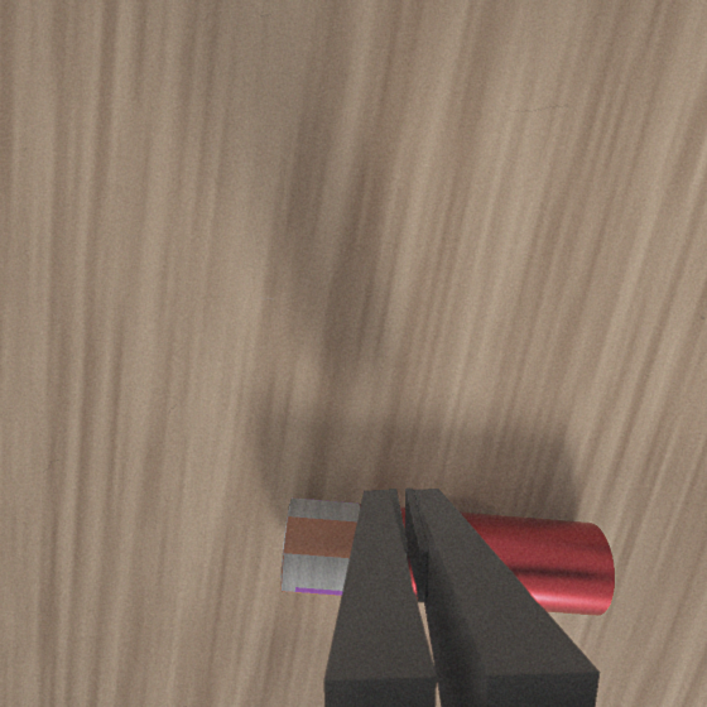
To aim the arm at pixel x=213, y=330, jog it 4 centimetres to the left and 3 centimetres up.
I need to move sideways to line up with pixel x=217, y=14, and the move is 3 centimetres to the left.
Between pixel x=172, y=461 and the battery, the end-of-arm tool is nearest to the battery.
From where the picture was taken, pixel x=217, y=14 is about 9 centimetres away.
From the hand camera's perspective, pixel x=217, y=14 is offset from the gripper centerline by 9 centimetres up.
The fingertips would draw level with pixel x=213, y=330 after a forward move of 2 centimetres.
